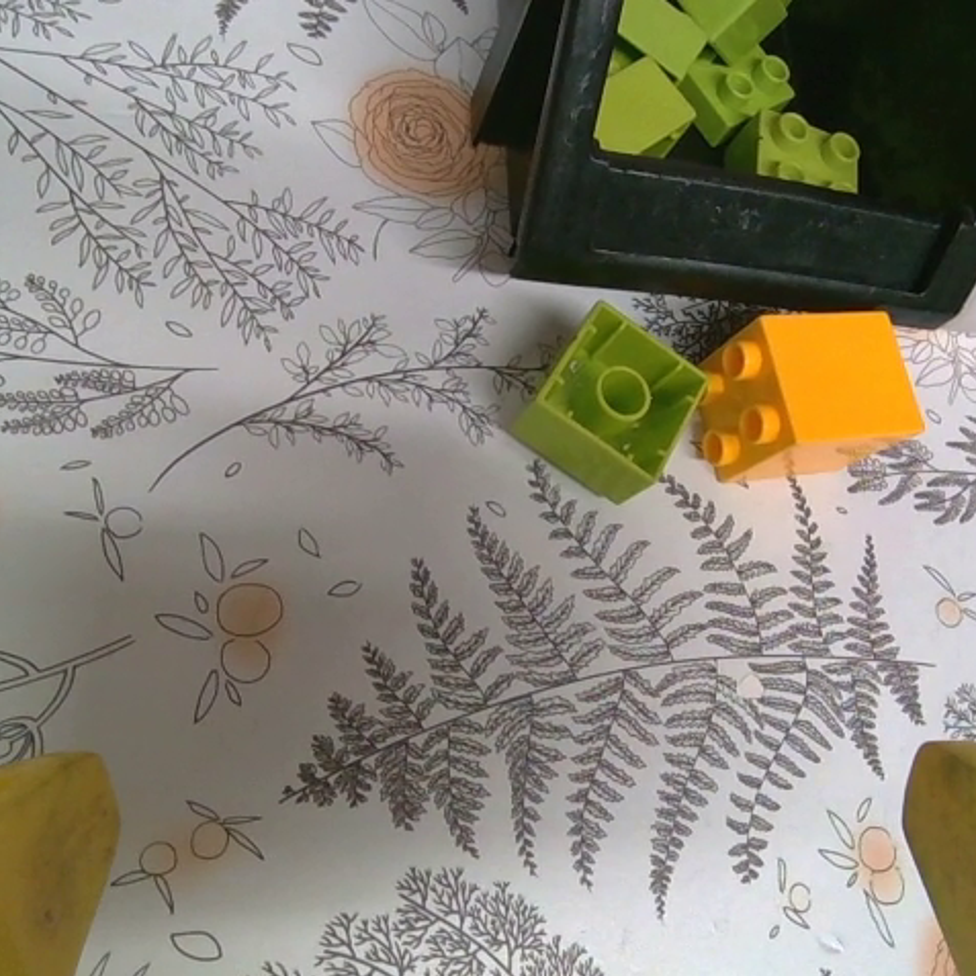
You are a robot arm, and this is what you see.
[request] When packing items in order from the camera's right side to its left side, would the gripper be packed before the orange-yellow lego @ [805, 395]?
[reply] no
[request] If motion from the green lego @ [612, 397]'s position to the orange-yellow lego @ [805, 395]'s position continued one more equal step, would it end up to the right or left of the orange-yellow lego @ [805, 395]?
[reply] right
